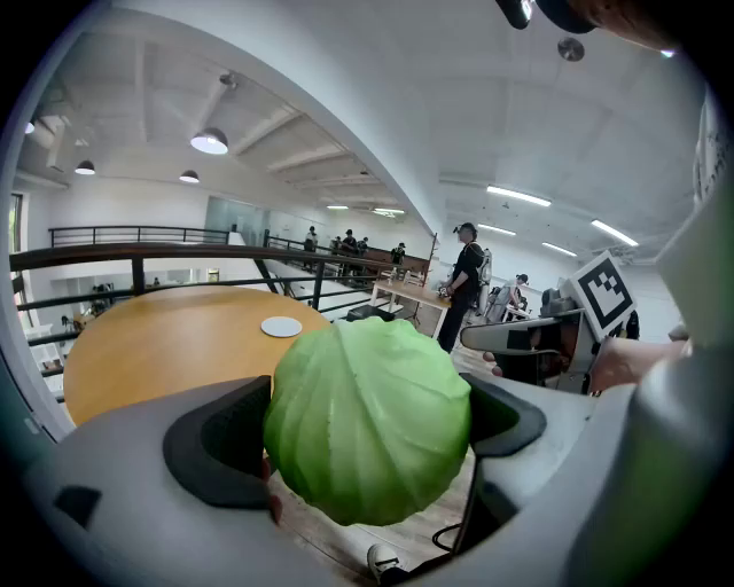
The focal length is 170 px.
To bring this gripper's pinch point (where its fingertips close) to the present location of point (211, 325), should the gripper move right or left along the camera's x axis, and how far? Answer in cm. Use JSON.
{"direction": "left", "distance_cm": 57.1}

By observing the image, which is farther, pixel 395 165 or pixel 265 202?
pixel 265 202

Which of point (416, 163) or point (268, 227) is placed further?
point (268, 227)

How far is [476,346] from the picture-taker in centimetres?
17.9

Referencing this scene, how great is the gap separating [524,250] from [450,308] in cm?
576.1

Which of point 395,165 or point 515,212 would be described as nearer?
point 395,165

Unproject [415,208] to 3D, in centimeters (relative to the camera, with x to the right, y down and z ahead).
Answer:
(92.3, -157.6, 301.9)

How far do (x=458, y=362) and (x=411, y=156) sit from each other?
3.195 m

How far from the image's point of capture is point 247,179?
15.501 feet

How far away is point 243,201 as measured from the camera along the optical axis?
4.974 metres

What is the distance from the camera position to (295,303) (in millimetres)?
902

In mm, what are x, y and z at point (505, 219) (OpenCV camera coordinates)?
(4617, -2402, 4626)

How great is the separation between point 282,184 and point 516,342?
26.338ft

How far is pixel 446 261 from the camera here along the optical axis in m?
6.186

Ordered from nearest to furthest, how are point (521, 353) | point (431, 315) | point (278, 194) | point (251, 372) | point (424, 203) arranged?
point (521, 353), point (251, 372), point (424, 203), point (431, 315), point (278, 194)

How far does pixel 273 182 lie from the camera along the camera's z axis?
5577 mm

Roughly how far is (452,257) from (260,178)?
773.8cm

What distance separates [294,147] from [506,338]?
19.507ft

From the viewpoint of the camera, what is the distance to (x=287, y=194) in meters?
6.283

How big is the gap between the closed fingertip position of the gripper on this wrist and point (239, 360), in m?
0.487

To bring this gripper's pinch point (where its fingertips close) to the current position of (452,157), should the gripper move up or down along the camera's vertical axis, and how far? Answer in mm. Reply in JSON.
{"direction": "up", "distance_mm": 2921}

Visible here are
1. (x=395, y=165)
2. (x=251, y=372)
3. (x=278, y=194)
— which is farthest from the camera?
(x=278, y=194)

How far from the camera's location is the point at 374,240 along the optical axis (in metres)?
7.076

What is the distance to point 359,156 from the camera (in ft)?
5.371

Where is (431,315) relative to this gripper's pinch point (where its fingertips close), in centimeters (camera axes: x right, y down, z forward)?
(154.5, 53.5, 385.8)

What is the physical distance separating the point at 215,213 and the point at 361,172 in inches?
201.60

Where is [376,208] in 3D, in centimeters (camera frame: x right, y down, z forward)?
(39.2, -329.7, 643.7)
